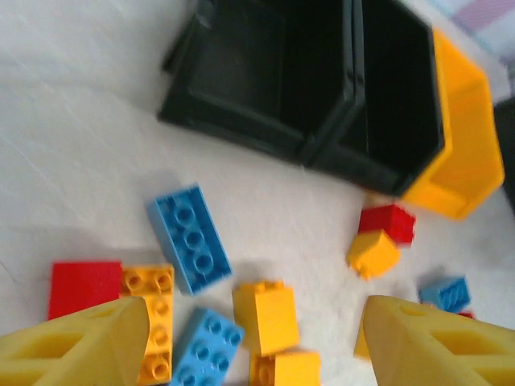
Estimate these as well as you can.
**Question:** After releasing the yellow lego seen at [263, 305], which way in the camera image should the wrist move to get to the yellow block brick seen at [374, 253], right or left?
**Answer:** right

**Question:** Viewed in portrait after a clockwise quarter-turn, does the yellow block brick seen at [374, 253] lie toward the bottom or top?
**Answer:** bottom

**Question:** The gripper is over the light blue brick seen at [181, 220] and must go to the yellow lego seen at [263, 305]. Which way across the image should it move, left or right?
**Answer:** right

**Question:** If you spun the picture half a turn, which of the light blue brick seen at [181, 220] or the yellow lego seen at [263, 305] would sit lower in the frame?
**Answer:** the light blue brick

